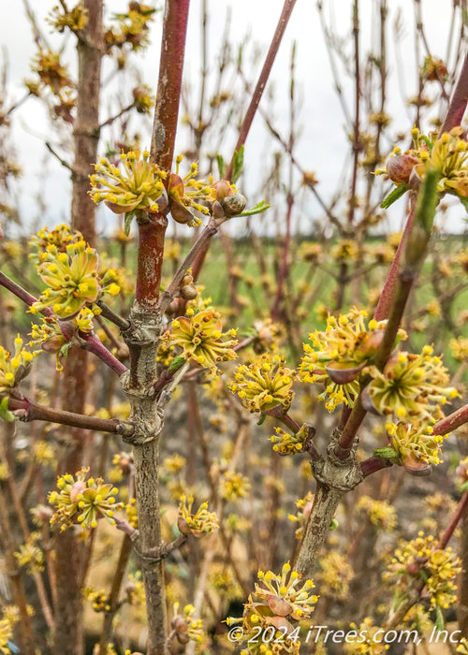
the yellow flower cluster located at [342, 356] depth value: 0.161 m.
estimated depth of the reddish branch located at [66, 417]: 0.173 m.
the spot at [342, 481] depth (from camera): 0.179 m.
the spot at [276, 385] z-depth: 0.190 m.
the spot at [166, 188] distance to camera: 0.178 m.
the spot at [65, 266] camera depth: 0.183 m.
